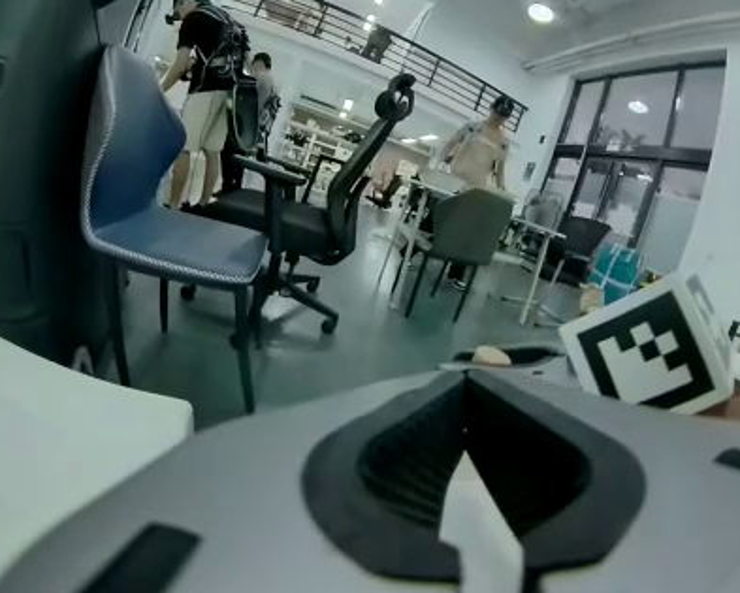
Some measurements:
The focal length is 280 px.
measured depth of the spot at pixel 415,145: 16 feet.
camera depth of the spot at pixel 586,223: 7 feet.
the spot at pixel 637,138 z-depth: 9 feet.
